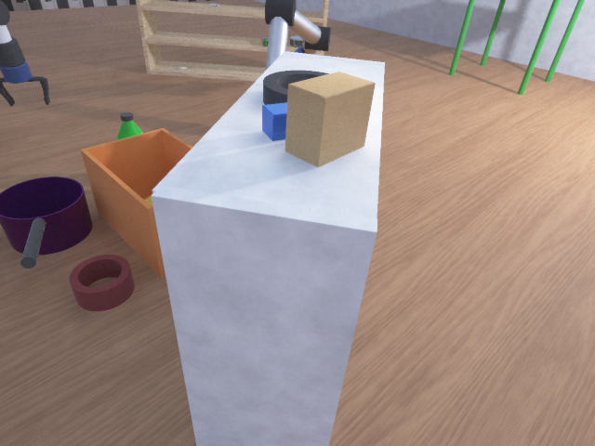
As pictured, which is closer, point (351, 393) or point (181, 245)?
point (181, 245)

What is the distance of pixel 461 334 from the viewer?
0.74 m

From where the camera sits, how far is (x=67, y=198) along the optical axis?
952 mm

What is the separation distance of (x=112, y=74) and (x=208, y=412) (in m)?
1.80

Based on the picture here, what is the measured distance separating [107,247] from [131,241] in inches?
2.46

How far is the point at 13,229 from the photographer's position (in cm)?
80.4

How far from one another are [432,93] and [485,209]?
3.322ft

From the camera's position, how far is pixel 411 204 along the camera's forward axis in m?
1.10

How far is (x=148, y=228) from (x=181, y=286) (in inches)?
16.74

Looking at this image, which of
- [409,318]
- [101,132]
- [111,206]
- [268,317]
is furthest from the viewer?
[101,132]

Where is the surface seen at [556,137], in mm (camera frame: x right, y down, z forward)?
(1013, -337, 1563)

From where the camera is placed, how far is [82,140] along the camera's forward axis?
1.28 metres

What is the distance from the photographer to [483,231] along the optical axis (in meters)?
1.01

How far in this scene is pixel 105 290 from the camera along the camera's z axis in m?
0.71

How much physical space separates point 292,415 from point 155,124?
123.3cm

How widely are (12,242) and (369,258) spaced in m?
0.84

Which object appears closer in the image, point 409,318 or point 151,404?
point 151,404

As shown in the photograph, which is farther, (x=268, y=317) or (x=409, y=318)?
(x=409, y=318)

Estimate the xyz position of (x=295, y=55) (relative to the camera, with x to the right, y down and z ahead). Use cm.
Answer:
(-0.4, -29.1, 69.3)

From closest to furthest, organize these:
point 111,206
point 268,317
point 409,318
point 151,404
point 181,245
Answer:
point 181,245 < point 268,317 < point 151,404 < point 409,318 < point 111,206

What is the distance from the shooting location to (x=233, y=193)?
12.64 inches

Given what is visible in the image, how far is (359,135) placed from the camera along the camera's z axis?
15.36 inches

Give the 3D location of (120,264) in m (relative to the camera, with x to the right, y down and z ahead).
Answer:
(-0.341, 0.080, 0.770)
